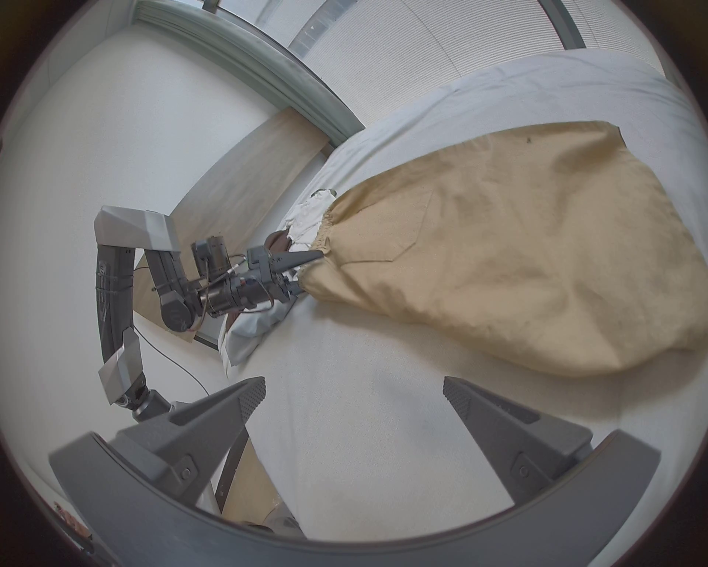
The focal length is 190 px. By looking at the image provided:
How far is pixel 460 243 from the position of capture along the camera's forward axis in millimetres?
135

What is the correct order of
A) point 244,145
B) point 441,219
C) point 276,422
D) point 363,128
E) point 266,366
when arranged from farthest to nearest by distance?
point 363,128 → point 244,145 → point 266,366 → point 276,422 → point 441,219

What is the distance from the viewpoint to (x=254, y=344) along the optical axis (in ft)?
1.303

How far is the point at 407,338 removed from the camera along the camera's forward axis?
0.175m

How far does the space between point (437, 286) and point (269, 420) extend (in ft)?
0.992

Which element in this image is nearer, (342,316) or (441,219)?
(441,219)

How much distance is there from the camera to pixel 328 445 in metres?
0.161

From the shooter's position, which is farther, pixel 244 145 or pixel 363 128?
pixel 363 128

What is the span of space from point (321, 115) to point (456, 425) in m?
1.513

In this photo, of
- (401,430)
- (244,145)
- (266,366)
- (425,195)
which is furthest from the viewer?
(244,145)

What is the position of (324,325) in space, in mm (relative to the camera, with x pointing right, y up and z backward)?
(-41, -60, -271)

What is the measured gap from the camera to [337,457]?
14.8cm

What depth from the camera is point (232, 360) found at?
38.9 cm

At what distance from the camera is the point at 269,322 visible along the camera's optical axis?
0.374 meters

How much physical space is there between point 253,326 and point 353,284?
0.290 meters

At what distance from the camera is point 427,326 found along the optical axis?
16.6 cm

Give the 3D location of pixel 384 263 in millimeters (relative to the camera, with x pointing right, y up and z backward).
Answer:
(30, 20, -183)

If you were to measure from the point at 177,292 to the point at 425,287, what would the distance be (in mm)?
339

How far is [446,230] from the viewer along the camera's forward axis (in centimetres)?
14.9

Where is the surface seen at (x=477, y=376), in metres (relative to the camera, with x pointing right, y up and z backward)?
(0.091, -0.067, -0.116)

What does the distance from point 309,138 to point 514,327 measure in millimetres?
1451

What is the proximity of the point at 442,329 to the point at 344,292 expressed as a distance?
127 mm

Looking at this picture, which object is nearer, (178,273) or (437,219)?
(437,219)
